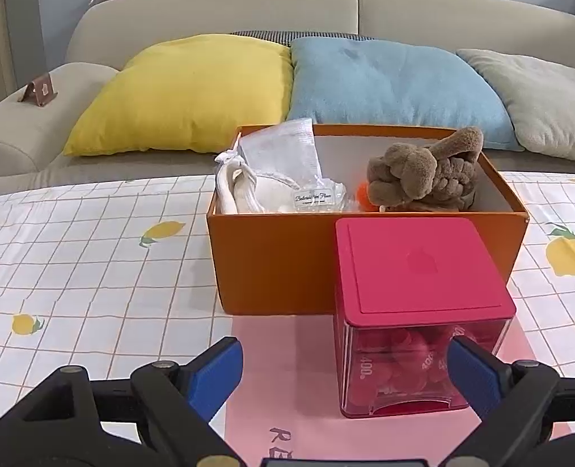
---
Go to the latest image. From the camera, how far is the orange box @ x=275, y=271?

38.0 centimeters.

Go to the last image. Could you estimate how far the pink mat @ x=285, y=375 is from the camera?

35.5 centimeters.

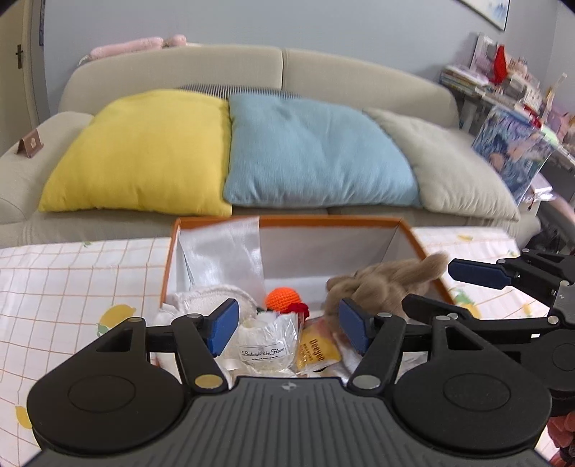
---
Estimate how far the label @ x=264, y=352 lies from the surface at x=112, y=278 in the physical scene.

27.5 centimeters.

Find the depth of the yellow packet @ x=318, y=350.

27.0 centimeters.

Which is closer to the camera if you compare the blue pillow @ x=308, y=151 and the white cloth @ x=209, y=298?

The white cloth.

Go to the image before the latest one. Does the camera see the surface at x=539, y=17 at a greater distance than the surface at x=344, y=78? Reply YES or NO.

YES.

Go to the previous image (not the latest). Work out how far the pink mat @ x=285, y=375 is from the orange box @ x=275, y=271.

9.2 centimeters.

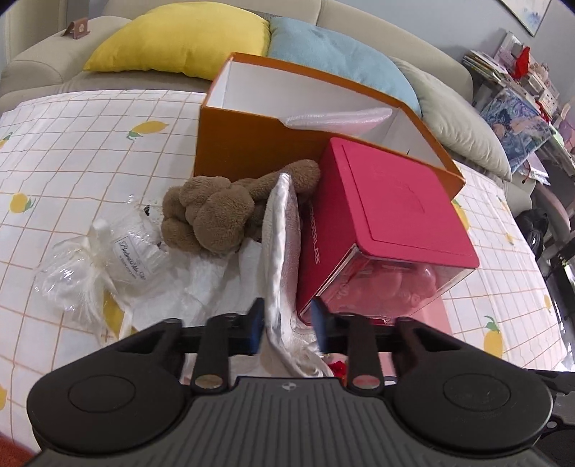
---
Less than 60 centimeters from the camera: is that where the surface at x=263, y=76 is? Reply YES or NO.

YES.

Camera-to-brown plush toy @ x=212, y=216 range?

17.0 centimeters.

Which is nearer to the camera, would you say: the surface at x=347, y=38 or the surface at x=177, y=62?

The surface at x=177, y=62.

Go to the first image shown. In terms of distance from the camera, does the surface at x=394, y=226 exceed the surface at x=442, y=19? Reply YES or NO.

NO.

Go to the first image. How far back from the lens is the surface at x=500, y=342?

27.1 centimeters.

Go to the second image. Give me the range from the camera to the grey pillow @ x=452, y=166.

55.7 centimeters.

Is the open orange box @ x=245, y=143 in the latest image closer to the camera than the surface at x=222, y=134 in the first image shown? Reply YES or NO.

YES.

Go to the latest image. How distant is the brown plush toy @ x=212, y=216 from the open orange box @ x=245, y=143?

7.9 centimeters.

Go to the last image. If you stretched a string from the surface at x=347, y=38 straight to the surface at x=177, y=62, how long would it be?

48.5 centimeters.

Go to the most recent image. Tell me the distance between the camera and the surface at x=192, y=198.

17.0 centimeters.

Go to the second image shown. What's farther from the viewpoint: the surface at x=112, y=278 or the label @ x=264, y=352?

The surface at x=112, y=278.

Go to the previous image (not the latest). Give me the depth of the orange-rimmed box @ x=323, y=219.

32.1 centimeters.

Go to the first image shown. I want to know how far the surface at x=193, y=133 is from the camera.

67.6 centimeters.

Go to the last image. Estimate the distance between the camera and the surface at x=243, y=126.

20.0 centimeters.

